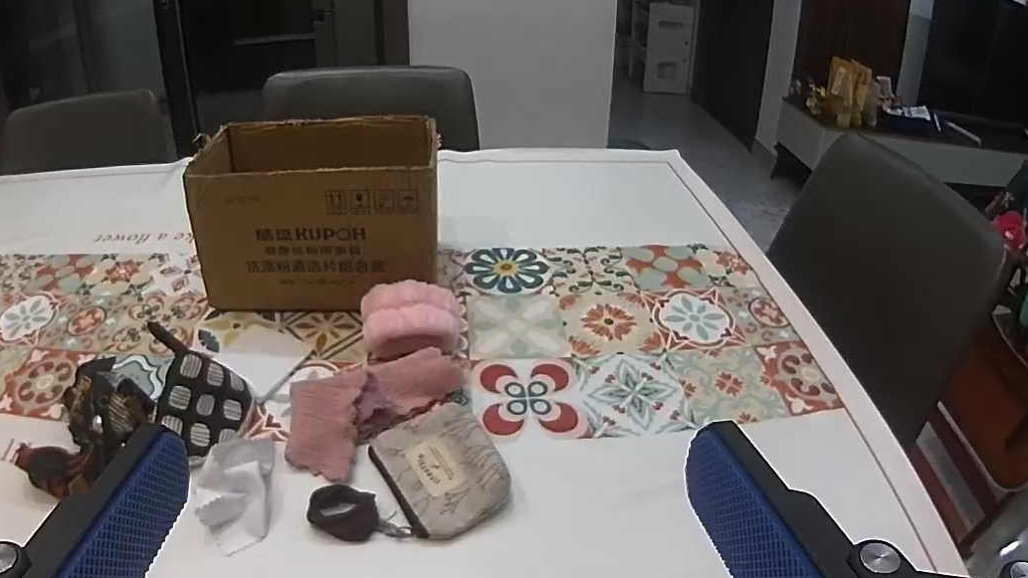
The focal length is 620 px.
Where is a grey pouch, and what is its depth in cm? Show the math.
Pixel: (447, 477)
Opposite edges: (395, 497), (492, 443)
Size in pixels = √((492 - 395)² + (497 - 443)²) = 111 px
Real size ≈ 7.7 cm
Distance = focal length × real size / size in pixels = 620 × 7.7 / 111 = 43.0 cm
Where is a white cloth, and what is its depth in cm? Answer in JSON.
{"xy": [231, 481], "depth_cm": 38.2}
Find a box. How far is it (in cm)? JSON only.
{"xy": [304, 212], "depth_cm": 53.5}
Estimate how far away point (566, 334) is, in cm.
56.0
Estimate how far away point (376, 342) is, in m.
0.52
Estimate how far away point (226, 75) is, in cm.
358.4
